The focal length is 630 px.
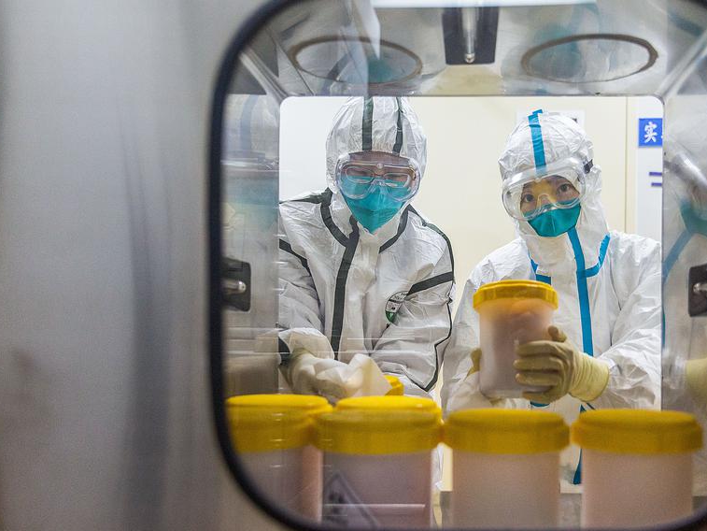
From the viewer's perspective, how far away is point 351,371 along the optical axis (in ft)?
3.05

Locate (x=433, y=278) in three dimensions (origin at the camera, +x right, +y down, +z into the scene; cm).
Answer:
(18, 3, 141)

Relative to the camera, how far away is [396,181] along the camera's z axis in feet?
4.55

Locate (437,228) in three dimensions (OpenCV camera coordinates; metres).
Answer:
(0.20, -0.09, 1.48)

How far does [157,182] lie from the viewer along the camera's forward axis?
26.7 inches

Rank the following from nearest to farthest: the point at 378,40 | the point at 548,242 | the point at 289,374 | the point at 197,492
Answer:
the point at 197,492, the point at 378,40, the point at 289,374, the point at 548,242

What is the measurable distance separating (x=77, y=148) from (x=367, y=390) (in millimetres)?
495

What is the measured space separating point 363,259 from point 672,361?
697 millimetres

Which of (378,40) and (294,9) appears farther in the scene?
(378,40)

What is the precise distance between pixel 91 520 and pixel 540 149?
1226 mm

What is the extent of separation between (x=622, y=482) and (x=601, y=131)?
4.47 feet

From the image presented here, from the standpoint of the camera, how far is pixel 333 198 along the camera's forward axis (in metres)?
1.35

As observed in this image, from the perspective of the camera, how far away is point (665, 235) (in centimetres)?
92

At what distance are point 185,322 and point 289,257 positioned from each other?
1.77 ft

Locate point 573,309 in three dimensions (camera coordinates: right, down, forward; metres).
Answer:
(0.51, 0.10, 1.44)

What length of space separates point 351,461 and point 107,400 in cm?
27

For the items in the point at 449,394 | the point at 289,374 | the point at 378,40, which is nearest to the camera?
the point at 378,40

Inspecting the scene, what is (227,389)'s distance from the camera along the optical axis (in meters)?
0.68

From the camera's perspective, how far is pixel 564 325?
4.46 feet

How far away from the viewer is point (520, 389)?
88cm

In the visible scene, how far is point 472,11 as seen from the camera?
29.3 inches

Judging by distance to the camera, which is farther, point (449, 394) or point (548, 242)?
point (548, 242)

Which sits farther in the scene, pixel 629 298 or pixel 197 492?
pixel 629 298
